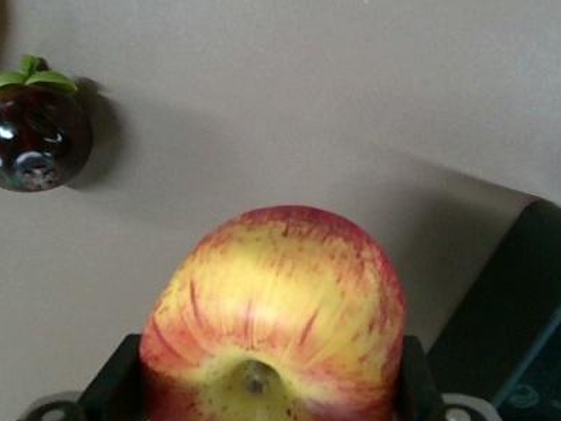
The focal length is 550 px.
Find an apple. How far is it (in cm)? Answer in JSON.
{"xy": [270, 339], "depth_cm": 12.2}
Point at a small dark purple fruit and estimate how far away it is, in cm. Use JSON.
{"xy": [28, 137], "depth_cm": 27.1}
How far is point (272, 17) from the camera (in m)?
0.295
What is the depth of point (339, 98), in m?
0.302
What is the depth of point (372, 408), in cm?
12.7
